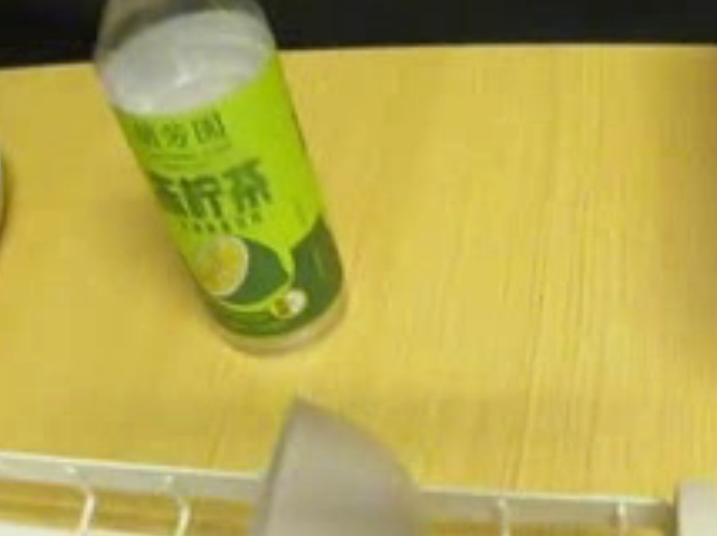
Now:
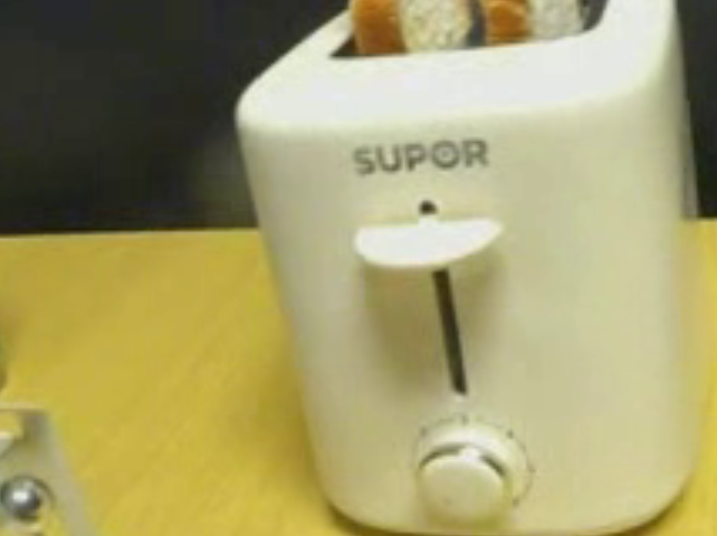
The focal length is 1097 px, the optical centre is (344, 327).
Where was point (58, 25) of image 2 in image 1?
out of view
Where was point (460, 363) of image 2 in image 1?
out of view
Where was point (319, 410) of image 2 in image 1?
out of view
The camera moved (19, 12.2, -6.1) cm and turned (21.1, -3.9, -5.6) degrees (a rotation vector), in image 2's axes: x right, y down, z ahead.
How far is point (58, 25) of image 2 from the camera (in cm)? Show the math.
Match in image 1: out of view, so can't triangulate
Depth ~ 65.6 cm
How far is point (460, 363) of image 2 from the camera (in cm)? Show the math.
Match in image 1: out of view, so can't triangulate
Depth ~ 29.2 cm
